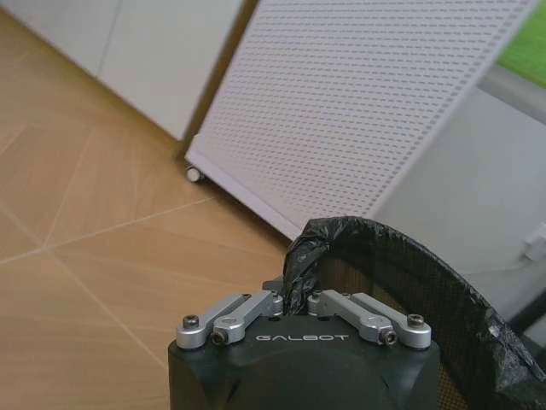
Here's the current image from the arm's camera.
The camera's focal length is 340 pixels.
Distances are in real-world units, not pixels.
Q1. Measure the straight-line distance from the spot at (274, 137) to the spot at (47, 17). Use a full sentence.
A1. The segment joining the spot at (274, 137) and the spot at (47, 17) has a length of 38.3 inches.

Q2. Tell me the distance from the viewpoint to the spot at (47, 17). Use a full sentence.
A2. The camera sees the spot at (47, 17) at a depth of 46.0 inches.

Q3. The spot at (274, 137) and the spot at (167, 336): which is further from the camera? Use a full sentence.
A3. Of the two, the spot at (274, 137) and the spot at (167, 336), the farther is the spot at (274, 137).

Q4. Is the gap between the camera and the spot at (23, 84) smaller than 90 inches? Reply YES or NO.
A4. YES

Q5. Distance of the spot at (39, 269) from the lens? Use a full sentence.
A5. The z-distance from the camera to the spot at (39, 269) is 21.1 inches.

